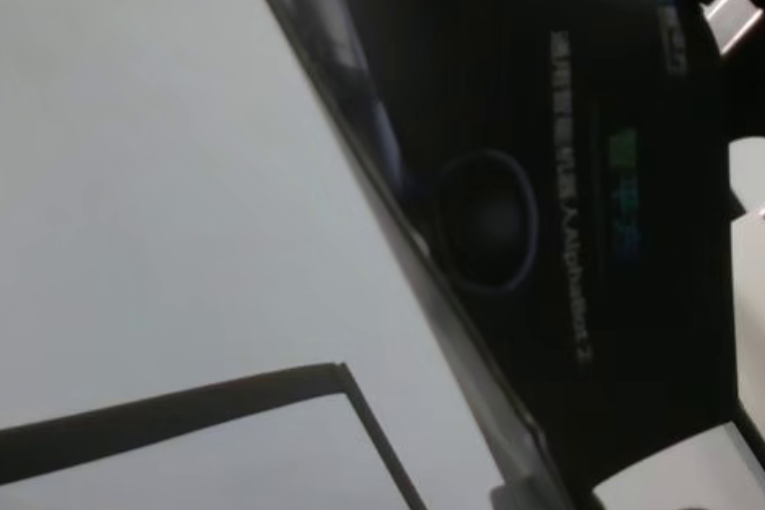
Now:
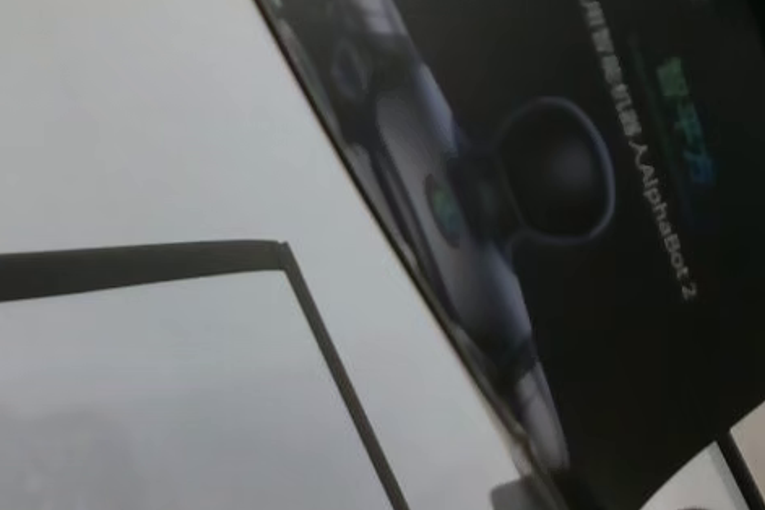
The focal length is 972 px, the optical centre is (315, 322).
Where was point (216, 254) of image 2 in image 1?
[278, 384]
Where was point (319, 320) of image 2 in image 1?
[384, 440]
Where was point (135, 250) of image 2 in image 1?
[199, 393]
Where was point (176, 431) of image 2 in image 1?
out of view
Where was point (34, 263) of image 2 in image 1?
[103, 421]
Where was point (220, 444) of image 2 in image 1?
out of view
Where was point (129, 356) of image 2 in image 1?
[202, 505]
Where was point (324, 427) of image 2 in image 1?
out of view
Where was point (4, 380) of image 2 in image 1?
out of view
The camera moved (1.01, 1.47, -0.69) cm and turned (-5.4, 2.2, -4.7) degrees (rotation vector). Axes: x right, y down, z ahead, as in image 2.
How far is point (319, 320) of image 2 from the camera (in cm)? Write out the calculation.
Same point in image 1: (384, 440)
Lens distortion: small
With the camera's turn undone = (384, 440) rotated by (5.4, -2.2, 4.7) degrees = (340, 351)
Disparity in y = 351 - 320 = 31 px
Pixels from centre = 351 - 322 = 29 px
Depth = (focal length * move down - pixels from centre * move ahead) / disparity = (972 * 1.47 - 29 * (-0.69)) / 31 = (1428.84 - (-20.01)) / 31 = 1448.85 / 31 = 46.7 cm
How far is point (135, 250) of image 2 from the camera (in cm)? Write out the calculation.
Same point in image 1: (199, 393)
Lens distortion: small
With the camera's turn undone = (199, 393) rotated by (5.4, -2.2, 4.7) degrees = (160, 290)
Disparity in y = 290 - 250 = 40 px
Pixels from centre = 290 - 322 = -32 px
Depth = (focal length * move down - pixels from centre * move ahead) / disparity = (972 * 1.47 - (-32) * (-0.69)) / 40 = (1428.84 - 22.08) / 40 = 1406.76 / 40 = 35.2 cm
